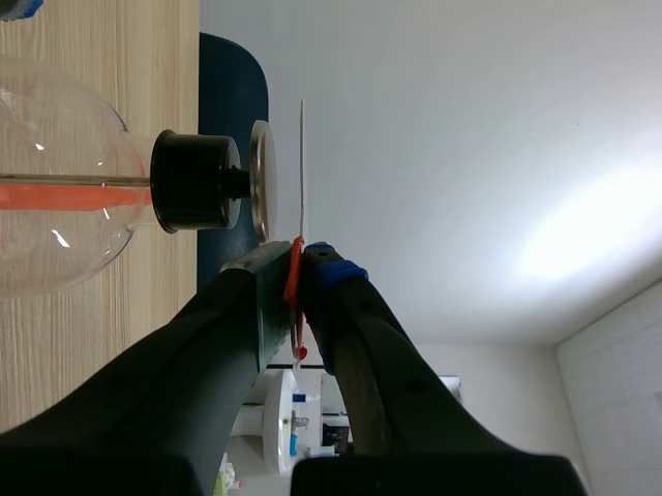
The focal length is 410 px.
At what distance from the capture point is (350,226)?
58.57 inches

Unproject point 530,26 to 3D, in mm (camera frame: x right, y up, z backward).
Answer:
(417, 474, -863)

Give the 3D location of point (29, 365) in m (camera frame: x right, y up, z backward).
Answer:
(-0.184, -0.072, -0.238)

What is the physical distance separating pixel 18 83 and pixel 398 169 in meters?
1.161

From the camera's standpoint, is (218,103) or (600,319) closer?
(218,103)

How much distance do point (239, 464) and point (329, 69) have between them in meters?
1.985

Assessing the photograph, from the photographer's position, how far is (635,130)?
108.6cm

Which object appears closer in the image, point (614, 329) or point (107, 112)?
point (107, 112)

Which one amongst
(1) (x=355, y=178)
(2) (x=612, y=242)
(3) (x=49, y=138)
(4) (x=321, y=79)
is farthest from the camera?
(2) (x=612, y=242)

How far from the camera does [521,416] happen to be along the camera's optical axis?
2294 mm

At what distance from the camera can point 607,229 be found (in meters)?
1.466

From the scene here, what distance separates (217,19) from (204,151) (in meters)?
0.887

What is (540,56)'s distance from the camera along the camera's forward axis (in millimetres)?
919

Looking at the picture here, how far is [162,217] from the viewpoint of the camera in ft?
0.479

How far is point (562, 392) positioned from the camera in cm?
235.5

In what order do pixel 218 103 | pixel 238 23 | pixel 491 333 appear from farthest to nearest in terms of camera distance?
pixel 491 333 → pixel 238 23 → pixel 218 103

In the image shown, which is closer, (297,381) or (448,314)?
(448,314)

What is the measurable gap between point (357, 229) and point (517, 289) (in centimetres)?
88.1

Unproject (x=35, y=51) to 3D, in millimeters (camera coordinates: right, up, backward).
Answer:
(-179, 115, -236)

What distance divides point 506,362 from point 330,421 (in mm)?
1136

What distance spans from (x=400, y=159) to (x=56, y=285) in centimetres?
112.2

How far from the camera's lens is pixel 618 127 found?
1.078 m

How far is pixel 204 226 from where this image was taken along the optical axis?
5.97 inches
